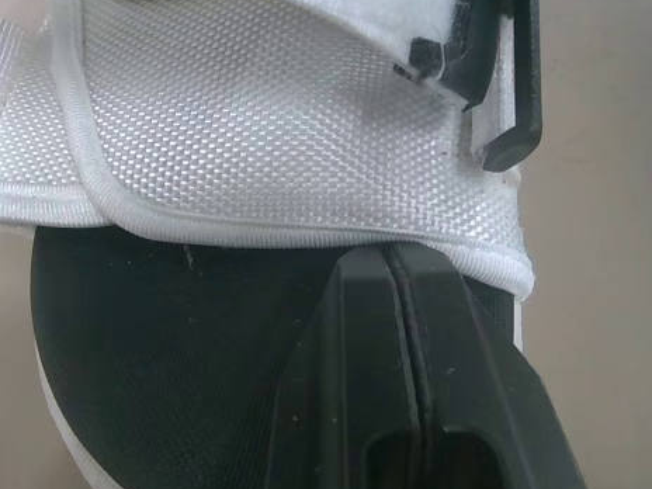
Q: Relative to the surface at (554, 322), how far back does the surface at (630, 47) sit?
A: about 5.3 cm
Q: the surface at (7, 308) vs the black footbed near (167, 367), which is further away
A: the surface at (7, 308)
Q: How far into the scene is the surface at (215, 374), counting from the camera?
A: about 9.4 cm
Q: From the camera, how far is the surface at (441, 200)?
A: about 9.4 cm
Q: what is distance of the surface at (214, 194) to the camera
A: about 9.7 cm
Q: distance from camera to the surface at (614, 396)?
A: about 10.3 cm
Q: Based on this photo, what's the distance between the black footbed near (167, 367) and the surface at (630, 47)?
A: about 16.0 cm
